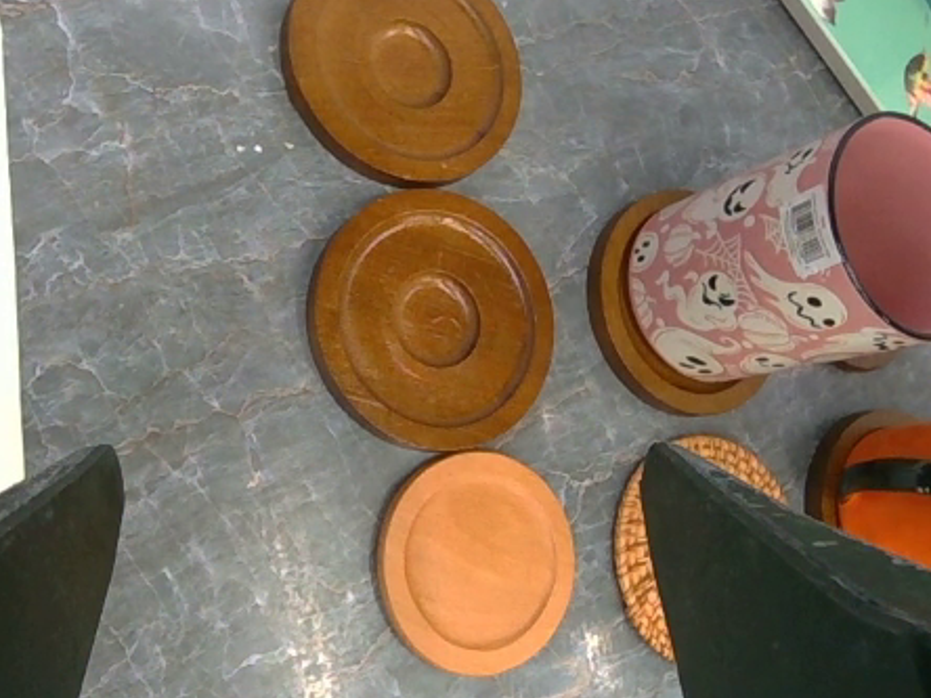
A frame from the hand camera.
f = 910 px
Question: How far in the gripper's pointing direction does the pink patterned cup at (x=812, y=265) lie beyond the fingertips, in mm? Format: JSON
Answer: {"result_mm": 147}

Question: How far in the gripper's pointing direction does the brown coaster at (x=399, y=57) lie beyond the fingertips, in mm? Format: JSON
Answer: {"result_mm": 268}

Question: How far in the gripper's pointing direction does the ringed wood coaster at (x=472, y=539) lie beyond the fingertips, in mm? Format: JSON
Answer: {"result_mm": 96}

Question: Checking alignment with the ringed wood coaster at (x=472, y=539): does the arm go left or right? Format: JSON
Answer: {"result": "right"}

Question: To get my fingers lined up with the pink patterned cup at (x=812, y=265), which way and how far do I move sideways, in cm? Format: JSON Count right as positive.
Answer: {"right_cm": 15.1}

